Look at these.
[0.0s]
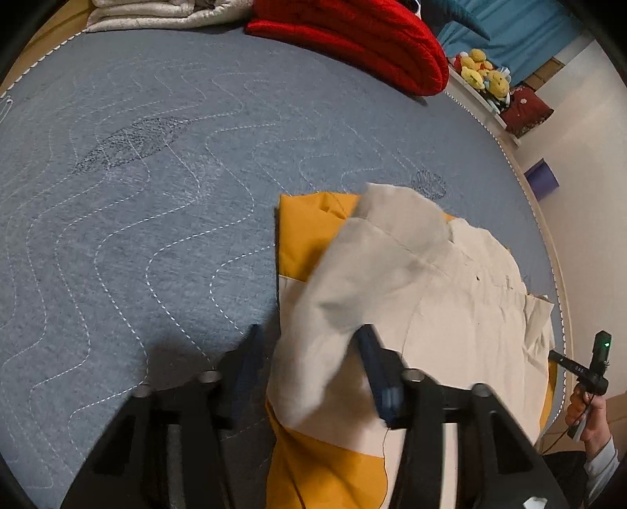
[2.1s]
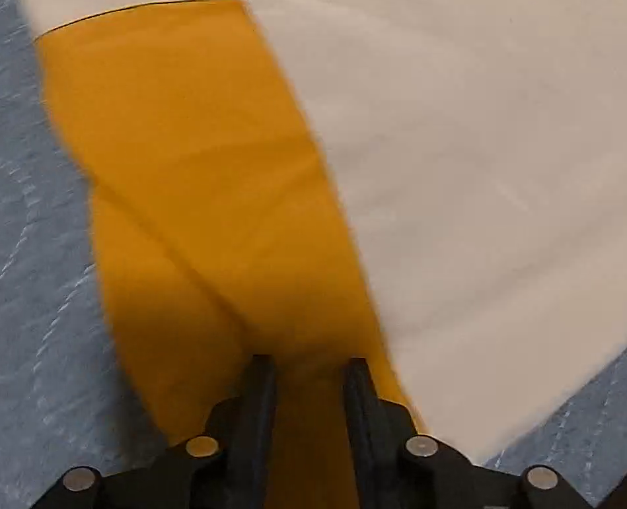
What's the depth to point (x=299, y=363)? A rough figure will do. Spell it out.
eleven centimetres
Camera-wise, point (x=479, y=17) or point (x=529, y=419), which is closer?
point (x=529, y=419)
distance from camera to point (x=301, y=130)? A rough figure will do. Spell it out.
thirteen centimetres
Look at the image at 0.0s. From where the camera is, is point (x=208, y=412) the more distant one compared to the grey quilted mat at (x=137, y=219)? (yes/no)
no
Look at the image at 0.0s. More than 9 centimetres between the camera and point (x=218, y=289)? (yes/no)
yes
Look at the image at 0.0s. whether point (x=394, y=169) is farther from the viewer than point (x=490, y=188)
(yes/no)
no
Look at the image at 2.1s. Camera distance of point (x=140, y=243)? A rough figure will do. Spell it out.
eleven centimetres
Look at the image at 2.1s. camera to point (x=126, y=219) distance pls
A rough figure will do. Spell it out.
eleven centimetres
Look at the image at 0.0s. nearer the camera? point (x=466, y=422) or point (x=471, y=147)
point (x=466, y=422)
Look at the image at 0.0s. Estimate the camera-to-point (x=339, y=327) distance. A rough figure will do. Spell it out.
twelve centimetres
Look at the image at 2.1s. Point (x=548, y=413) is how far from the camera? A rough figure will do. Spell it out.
thirteen centimetres
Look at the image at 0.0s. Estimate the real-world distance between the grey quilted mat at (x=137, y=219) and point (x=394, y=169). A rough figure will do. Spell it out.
thirty-two centimetres
